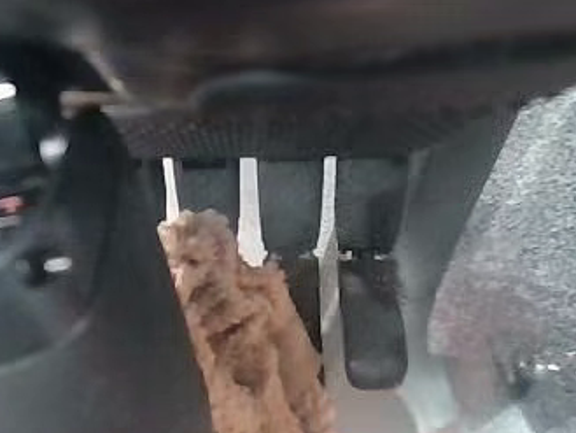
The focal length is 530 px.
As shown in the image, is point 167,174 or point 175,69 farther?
point 167,174

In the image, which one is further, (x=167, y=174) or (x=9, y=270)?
(x=167, y=174)

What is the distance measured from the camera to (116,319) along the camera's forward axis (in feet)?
0.21

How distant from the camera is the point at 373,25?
5.5cm

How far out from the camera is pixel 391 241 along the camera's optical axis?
0.422 ft

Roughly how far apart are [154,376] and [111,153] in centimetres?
3.0

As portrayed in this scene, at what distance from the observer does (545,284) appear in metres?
0.62

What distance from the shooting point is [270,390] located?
0.354 ft

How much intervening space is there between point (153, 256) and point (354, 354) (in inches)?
2.70

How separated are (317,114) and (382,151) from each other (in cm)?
2.7

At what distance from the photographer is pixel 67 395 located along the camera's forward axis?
60mm

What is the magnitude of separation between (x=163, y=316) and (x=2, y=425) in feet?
0.08

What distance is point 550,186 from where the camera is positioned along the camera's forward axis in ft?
2.01

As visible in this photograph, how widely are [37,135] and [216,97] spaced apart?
21mm

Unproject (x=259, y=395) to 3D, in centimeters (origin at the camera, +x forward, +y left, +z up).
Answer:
(10.8, 0.6, -3.8)

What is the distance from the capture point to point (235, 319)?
0.368 ft

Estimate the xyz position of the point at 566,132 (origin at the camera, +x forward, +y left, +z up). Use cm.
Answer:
(60.3, -28.4, 8.2)

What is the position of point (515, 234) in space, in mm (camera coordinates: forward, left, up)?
(643, -258, -24)

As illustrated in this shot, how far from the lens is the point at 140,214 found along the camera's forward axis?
0.07 metres

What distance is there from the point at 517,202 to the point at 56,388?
64.8 cm
